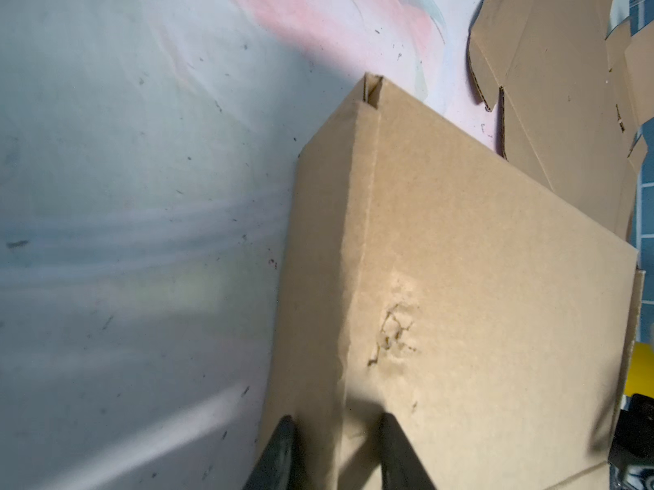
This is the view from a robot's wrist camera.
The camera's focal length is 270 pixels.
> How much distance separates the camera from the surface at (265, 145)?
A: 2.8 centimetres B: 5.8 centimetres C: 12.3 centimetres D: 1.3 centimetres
C
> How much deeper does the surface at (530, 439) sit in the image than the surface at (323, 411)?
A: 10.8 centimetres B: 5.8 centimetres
B
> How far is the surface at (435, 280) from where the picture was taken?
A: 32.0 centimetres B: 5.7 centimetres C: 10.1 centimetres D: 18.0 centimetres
C
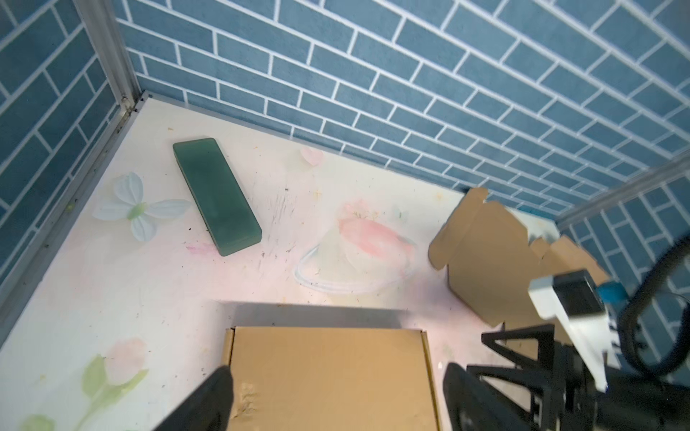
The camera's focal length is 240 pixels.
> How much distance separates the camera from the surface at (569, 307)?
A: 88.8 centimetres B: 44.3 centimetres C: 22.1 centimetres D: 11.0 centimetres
C
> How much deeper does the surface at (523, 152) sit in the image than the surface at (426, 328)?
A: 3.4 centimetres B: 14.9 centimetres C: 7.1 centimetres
B
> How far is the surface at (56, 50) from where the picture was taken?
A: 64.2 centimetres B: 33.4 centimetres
B
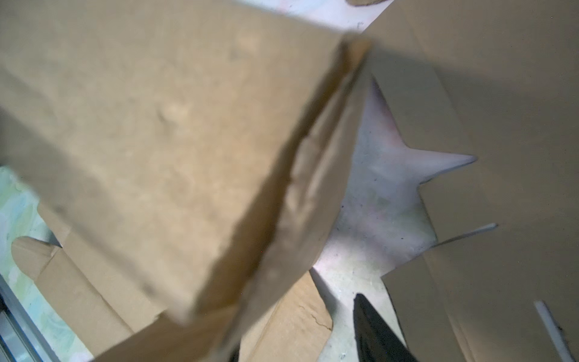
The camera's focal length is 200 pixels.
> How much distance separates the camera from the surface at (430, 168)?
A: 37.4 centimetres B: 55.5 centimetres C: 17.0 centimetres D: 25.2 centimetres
C
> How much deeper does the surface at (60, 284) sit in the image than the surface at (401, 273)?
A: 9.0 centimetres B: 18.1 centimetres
A
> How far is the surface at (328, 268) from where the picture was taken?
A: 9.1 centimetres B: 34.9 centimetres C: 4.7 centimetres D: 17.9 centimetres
D
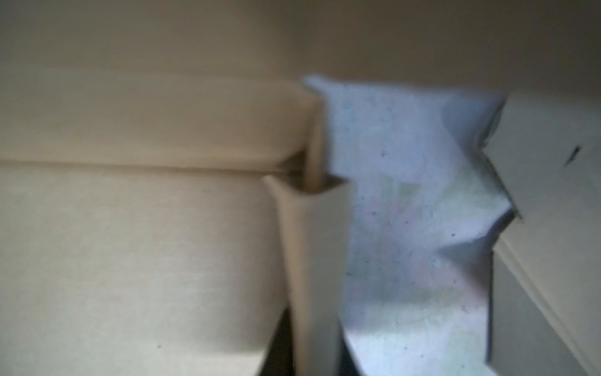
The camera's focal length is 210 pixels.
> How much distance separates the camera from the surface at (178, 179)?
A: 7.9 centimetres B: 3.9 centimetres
A
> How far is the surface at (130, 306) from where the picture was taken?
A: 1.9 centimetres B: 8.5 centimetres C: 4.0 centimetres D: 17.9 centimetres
B
